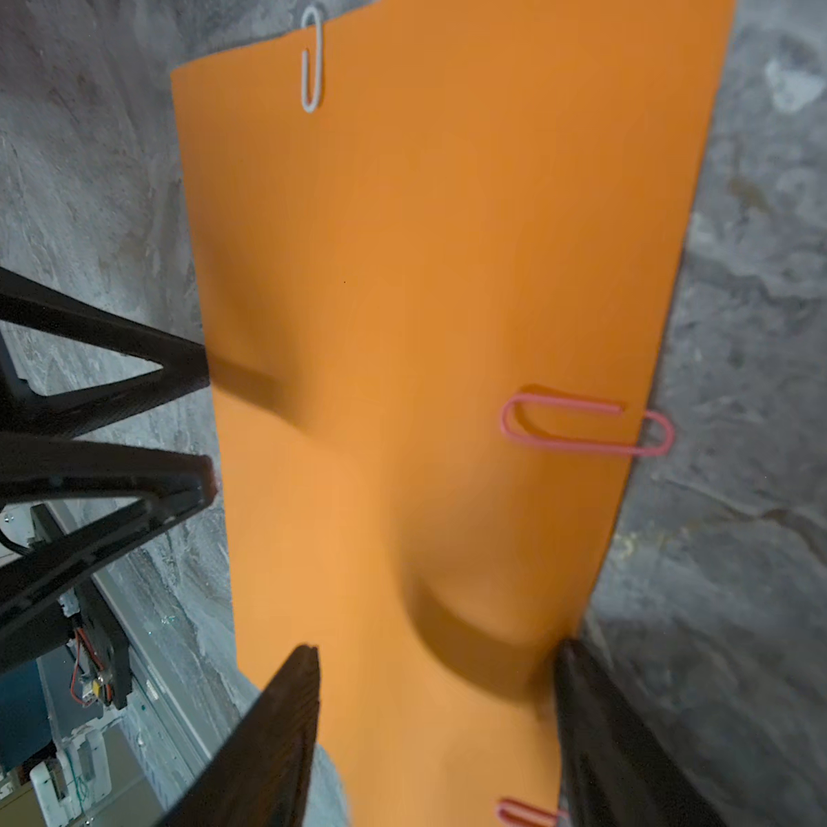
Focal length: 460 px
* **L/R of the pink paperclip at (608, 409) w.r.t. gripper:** Right
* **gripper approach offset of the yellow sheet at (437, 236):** 35 millimetres
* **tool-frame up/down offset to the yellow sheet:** Up by 75 millimetres
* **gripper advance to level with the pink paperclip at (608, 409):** 9 millimetres
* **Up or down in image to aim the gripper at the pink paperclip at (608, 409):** Up
